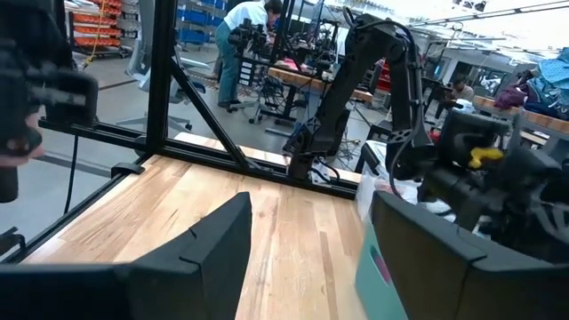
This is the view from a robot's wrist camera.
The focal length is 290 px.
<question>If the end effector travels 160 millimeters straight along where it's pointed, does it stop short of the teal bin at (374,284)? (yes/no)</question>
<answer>yes</answer>
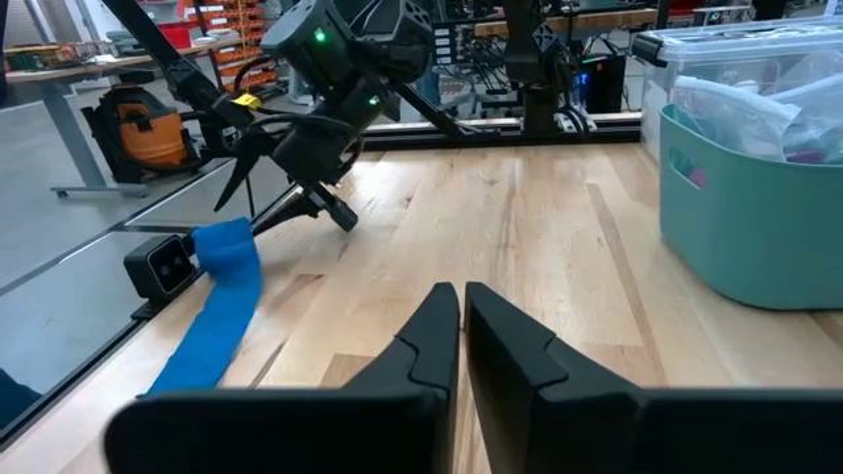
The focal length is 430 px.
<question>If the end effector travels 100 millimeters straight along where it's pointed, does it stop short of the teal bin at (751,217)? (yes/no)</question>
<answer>yes</answer>
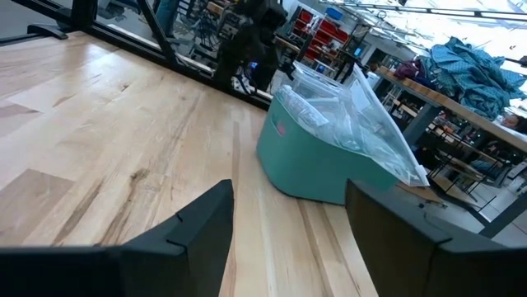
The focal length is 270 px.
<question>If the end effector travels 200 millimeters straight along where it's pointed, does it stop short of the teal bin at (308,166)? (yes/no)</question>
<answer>yes</answer>
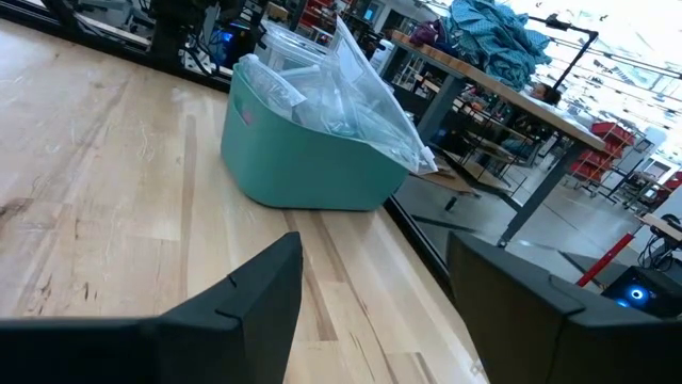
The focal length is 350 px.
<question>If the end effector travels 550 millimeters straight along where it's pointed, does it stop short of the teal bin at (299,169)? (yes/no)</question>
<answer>no</answer>
